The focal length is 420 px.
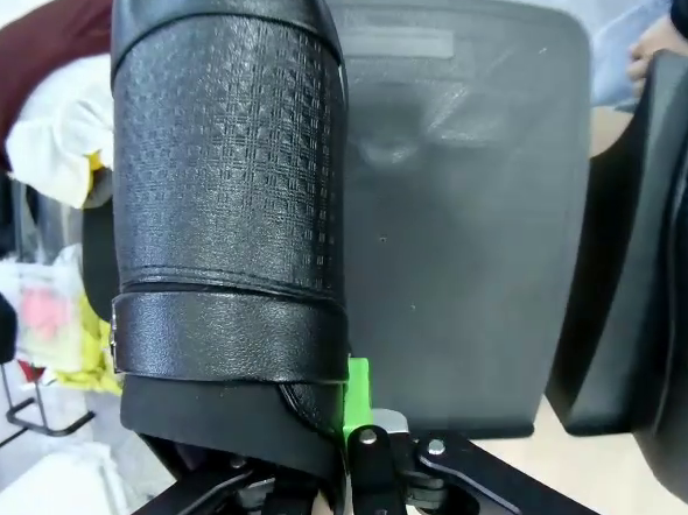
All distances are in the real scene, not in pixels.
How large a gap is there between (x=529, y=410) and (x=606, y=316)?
0.08 meters

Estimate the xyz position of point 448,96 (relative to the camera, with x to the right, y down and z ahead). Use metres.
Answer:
(0.049, -0.076, 0.185)

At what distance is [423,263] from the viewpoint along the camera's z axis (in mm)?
213

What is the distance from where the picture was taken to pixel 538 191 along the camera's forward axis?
195 mm

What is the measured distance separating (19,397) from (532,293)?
73.53 inches

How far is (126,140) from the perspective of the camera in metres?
0.10

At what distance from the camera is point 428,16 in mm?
175

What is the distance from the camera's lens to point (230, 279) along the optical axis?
9.0cm

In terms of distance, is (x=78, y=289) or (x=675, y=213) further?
(x=78, y=289)

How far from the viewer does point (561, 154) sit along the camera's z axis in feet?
0.62

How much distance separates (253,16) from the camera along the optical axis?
0.09 meters

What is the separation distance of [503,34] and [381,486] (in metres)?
0.19

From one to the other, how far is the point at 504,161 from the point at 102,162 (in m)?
0.80

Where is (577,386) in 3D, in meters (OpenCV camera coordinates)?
(0.153, 0.083, 0.239)

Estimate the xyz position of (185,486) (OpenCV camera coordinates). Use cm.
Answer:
(-4.0, 5.8, 9.1)

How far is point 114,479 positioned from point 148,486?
16.5 cm

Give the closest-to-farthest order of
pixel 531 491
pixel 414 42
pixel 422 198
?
1. pixel 531 491
2. pixel 414 42
3. pixel 422 198

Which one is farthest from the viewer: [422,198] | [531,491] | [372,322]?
[372,322]

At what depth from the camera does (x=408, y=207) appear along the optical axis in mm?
205

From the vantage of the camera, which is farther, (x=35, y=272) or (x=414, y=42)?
(x=35, y=272)

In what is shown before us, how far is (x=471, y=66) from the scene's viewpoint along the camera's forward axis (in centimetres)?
18.0

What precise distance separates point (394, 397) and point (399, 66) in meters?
0.18
